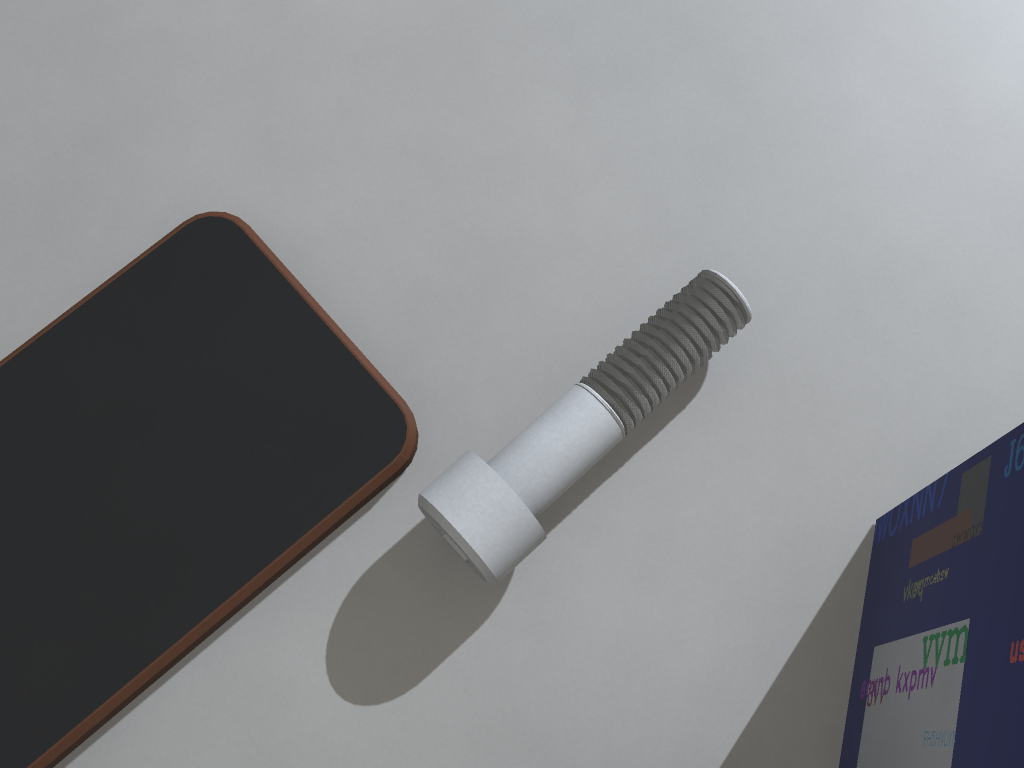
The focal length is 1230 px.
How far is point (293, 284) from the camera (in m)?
0.277
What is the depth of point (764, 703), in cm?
25.7
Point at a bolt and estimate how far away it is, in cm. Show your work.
Position in the image: (577, 430)
Edges: (450, 545), (736, 287)
Apparent size = √((736 - 450)² + (545 - 287)²) = 385 px
Real size ≈ 8.3 cm
Depth = focal length × real size / apparent size = 1230 × 8.3 / 385 = 26.5 cm
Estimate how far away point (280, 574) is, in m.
0.263
